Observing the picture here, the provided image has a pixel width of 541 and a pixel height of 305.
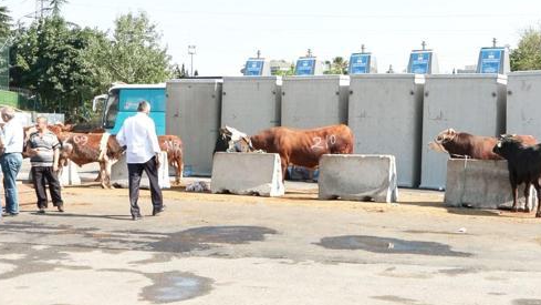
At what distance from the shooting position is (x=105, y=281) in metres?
7.84

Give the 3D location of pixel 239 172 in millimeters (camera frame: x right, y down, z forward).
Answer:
(-701, 450, 18208)

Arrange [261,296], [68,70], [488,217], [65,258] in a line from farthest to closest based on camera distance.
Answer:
[68,70]
[488,217]
[65,258]
[261,296]

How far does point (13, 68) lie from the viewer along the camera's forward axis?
57059 millimetres

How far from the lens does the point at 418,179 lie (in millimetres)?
22066

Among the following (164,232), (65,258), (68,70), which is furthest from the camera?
(68,70)

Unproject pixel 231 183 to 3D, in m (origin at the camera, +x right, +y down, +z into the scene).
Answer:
(-0.88, 0.70, 18.26)

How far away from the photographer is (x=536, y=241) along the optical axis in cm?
1154

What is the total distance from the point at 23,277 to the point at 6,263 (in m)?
1.00

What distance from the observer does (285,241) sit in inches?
431

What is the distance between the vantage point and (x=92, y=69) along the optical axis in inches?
2091

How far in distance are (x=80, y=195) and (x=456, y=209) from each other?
8.11 metres

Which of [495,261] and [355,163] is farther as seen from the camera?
[355,163]

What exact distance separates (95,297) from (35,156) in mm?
7574

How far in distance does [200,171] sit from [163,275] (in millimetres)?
16680

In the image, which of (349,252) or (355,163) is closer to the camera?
(349,252)

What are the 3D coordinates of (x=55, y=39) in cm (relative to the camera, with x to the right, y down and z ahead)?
(-1538, -810, 5707)

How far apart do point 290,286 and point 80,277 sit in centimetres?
212

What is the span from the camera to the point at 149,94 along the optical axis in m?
27.4

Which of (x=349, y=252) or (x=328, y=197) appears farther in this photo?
(x=328, y=197)

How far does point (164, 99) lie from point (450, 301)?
2100 centimetres

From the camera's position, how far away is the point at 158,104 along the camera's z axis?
27.4 m

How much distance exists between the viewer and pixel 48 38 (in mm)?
56939
